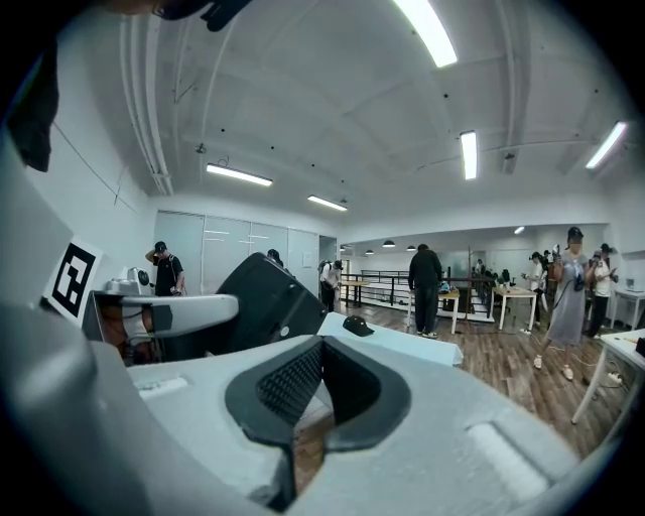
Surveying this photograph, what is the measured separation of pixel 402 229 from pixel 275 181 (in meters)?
3.77

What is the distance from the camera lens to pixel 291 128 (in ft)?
7.27

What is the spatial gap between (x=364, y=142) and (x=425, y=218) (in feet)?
8.09

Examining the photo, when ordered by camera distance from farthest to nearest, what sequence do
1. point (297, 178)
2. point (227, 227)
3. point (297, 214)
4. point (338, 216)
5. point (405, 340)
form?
1. point (338, 216)
2. point (297, 214)
3. point (297, 178)
4. point (227, 227)
5. point (405, 340)

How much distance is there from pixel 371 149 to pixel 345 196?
1.96 m

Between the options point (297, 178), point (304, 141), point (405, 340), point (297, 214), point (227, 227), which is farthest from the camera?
point (297, 214)

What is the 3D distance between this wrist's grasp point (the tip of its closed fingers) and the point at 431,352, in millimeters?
1084

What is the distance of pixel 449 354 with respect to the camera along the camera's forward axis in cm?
68.9

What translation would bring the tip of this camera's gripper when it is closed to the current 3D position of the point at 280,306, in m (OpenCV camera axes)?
(-0.041, -0.002, 0.051)

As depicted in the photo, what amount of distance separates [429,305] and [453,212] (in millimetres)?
2582

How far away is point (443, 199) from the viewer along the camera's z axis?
10.309 feet

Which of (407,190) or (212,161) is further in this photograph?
(407,190)

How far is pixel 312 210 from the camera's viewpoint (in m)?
4.77

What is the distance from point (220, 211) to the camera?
3.05m

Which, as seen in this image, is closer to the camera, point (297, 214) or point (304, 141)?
point (304, 141)

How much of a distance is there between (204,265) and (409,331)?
4.45 meters

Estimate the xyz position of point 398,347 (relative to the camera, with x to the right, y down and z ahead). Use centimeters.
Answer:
(49.3, 58.3, 87.6)

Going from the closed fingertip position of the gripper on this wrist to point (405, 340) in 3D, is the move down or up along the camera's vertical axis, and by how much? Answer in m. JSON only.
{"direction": "down", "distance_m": 0.534}

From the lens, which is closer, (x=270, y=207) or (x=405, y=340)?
(x=405, y=340)

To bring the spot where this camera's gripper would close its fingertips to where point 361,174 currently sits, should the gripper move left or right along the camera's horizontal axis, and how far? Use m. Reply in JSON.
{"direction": "right", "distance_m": 0.976}

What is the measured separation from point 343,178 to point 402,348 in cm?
417.7

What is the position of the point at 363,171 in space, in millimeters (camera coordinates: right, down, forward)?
(993, -2271, 3524)

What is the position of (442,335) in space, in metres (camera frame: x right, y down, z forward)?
(2.172, 1.381, 2.207)

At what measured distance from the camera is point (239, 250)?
10.969 ft

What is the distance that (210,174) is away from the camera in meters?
2.78

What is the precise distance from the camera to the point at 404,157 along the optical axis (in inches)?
109.66

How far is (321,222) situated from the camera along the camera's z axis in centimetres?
501.7
